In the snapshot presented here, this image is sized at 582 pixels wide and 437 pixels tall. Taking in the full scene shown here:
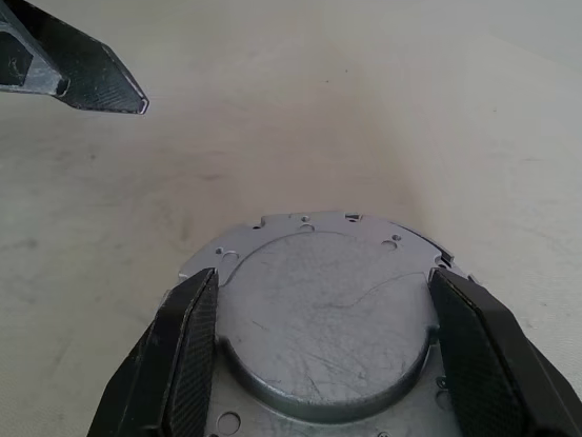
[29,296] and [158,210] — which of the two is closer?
[29,296]

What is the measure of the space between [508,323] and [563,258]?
0.08 metres

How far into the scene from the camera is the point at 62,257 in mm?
160

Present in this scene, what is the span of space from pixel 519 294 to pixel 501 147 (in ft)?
0.27

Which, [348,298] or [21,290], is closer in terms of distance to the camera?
[348,298]

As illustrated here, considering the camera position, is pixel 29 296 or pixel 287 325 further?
pixel 29 296

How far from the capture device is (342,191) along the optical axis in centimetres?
17.5

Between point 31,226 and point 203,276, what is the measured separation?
0.396 ft

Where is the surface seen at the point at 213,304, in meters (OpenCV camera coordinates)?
(-0.018, 0.020, 0.096)

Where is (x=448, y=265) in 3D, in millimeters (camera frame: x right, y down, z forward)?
(42, 13, 111)

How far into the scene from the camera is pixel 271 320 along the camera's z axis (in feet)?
0.32

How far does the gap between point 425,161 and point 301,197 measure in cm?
5.9

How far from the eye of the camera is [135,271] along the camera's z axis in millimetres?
152

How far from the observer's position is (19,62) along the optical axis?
10.6cm

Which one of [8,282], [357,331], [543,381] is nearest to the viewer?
[543,381]

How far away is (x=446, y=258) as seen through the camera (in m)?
0.11

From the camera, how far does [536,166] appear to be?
177 mm

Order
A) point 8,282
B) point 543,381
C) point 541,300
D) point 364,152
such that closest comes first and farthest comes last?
1. point 543,381
2. point 541,300
3. point 8,282
4. point 364,152

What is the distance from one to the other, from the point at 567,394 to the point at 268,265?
68 millimetres

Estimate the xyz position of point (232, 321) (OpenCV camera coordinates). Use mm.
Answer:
(-14, 24, 97)

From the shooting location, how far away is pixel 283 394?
83 mm

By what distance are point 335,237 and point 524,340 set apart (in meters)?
0.05

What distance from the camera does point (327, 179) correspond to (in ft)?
0.59
